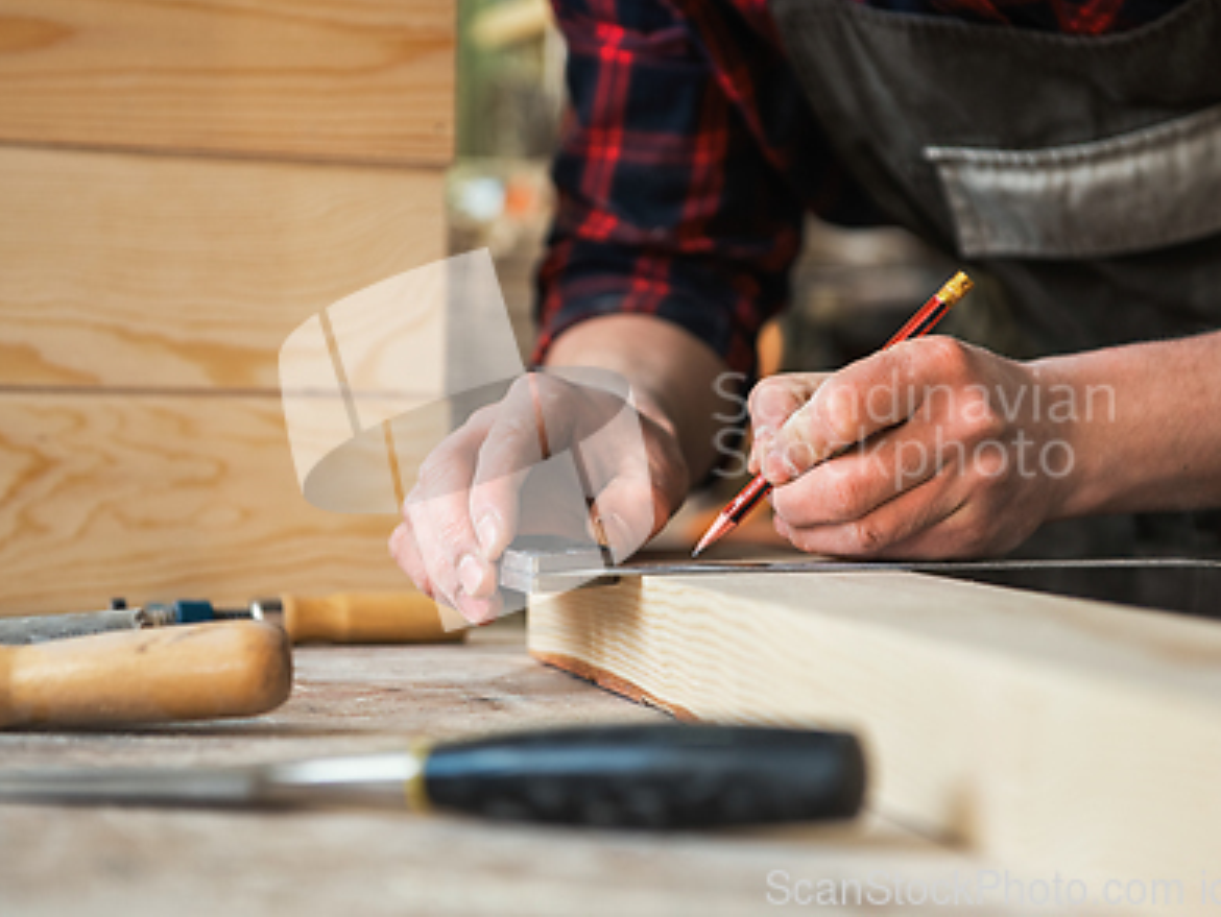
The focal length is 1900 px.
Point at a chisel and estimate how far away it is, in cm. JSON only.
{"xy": [502, 783], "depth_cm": 49.4}
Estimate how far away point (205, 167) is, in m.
0.945
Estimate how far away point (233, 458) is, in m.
0.952
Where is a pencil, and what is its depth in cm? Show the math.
Pixel: (900, 336)
Edges: (690, 555), (965, 273)
Span in the image = √((965 − 690)² + (555 − 273)²) = 394 px
Real span ≈ 15.8 cm
Distance from the camera = focal length × real span ÷ span in the image = 1900 × 15.8 ÷ 394 = 76.2 cm
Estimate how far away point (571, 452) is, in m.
0.837
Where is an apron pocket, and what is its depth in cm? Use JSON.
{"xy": [1128, 186], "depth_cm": 94.0}
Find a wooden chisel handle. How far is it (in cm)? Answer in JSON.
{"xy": [120, 677], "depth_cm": 58.1}
